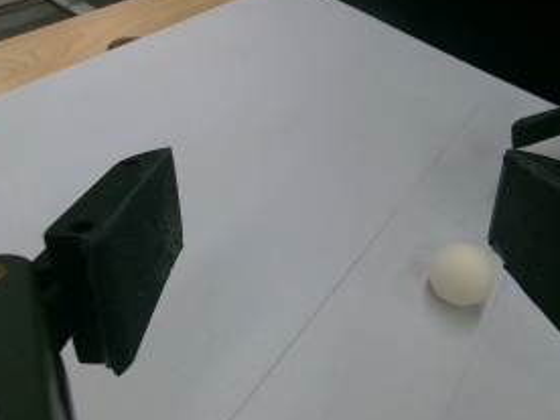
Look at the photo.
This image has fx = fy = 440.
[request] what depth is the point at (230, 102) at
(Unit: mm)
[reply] 395 mm
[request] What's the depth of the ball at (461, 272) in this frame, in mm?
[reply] 262 mm
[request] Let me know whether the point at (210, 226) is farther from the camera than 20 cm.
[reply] yep
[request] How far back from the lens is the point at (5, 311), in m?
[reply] 0.063 m
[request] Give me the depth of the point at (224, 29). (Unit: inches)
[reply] 18.9 in
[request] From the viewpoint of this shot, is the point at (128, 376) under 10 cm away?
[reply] nope
